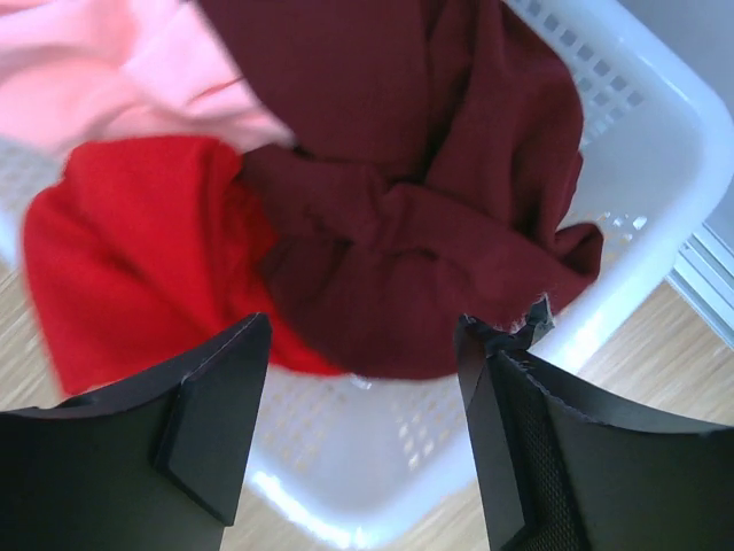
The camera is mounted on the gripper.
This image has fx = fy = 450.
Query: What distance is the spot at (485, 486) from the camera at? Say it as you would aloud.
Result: Twelve centimetres.
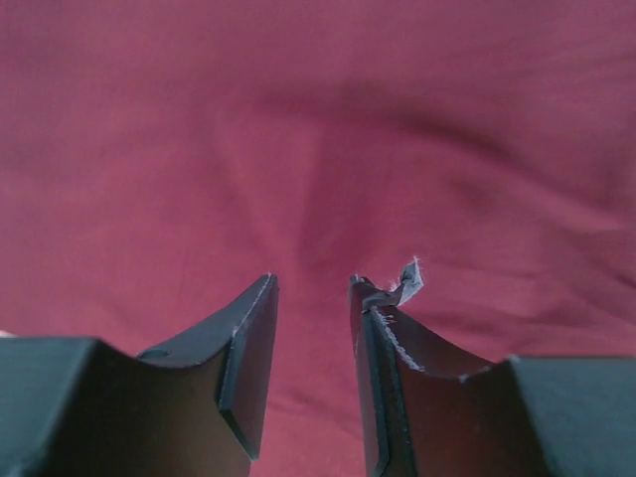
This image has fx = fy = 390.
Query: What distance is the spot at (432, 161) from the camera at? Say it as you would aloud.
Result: Twenty-one centimetres.
